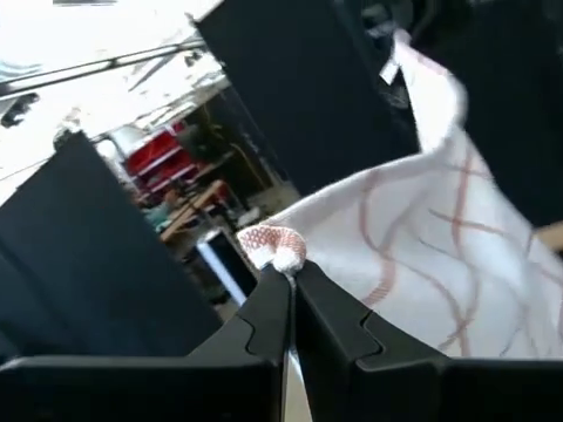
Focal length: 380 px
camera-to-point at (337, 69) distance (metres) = 1.4
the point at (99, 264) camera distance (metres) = 2.4
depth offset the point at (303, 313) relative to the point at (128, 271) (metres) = -2.3
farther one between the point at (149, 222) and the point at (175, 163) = point at (175, 163)
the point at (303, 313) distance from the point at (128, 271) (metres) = 2.5
